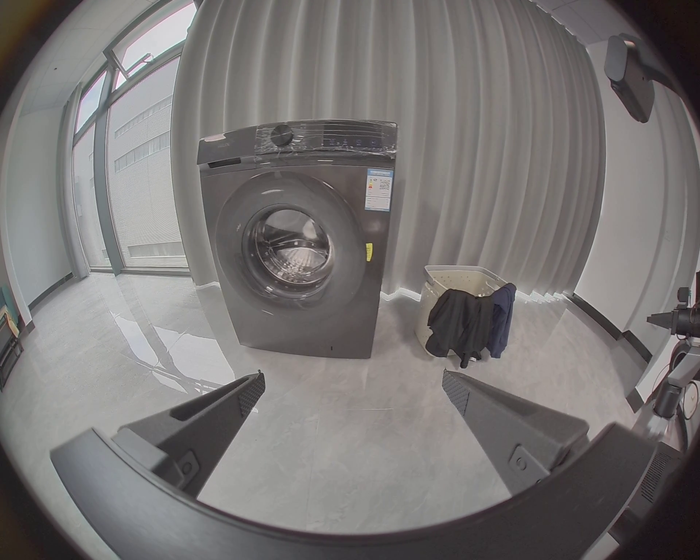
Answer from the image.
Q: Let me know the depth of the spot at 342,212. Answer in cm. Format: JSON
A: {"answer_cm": 50.5}
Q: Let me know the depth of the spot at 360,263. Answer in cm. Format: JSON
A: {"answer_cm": 57.1}
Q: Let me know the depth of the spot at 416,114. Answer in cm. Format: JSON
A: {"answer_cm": 74.9}
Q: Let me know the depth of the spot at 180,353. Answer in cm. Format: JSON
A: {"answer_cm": 68.7}
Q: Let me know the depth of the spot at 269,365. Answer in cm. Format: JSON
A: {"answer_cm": 71.7}
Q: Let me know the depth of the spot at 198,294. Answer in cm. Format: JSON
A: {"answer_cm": 115.4}
